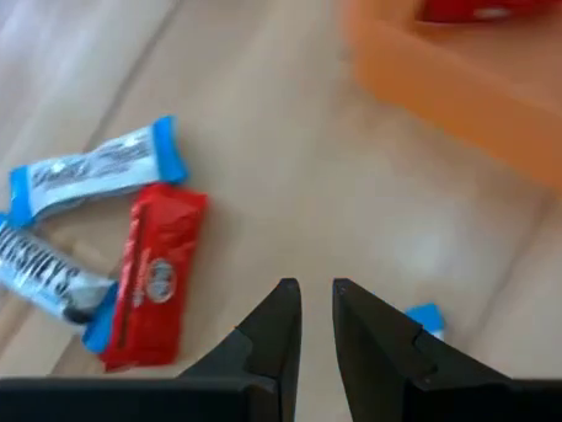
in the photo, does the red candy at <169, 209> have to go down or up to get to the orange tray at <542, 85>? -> Up.
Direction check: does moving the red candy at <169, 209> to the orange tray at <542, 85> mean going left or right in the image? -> Right.
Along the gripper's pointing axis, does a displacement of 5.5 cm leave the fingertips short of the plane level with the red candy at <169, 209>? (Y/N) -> Y.
